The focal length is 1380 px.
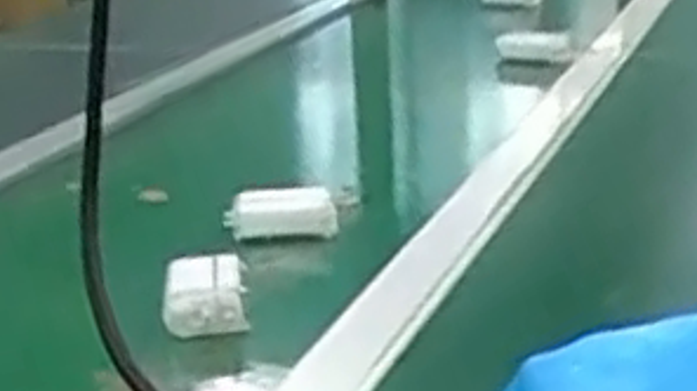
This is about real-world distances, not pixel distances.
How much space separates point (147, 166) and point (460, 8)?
1.183 m

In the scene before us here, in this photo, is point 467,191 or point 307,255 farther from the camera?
point 467,191

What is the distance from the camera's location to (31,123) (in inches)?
62.23

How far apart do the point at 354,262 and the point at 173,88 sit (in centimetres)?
42.9

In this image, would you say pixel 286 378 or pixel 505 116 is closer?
pixel 286 378

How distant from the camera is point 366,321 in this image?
2.260 feet

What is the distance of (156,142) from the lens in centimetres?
117.2

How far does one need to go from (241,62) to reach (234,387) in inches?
27.00

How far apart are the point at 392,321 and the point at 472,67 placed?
5.364 feet

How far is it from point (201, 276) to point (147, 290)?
0.625 metres

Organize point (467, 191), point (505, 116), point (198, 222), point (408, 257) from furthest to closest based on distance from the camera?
point (505, 116) → point (198, 222) → point (467, 191) → point (408, 257)

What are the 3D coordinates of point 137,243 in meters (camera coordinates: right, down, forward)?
(-0.190, 0.043, 1.238)

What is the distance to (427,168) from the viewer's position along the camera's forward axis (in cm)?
215.6

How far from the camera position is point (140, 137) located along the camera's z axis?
1138 mm

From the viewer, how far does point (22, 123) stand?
1548 mm

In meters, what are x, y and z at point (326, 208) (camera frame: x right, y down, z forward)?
(-0.013, 0.008, 0.817)

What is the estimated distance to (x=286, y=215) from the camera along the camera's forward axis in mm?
799

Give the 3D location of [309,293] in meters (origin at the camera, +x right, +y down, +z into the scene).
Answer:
(-0.020, 0.051, 0.722)

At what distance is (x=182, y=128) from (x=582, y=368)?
2.984 ft

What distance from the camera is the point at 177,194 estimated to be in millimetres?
1231

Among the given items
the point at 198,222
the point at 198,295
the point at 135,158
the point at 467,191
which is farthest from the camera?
the point at 198,222

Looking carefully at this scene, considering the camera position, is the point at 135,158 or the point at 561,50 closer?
the point at 135,158

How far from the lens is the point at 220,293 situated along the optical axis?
675 millimetres
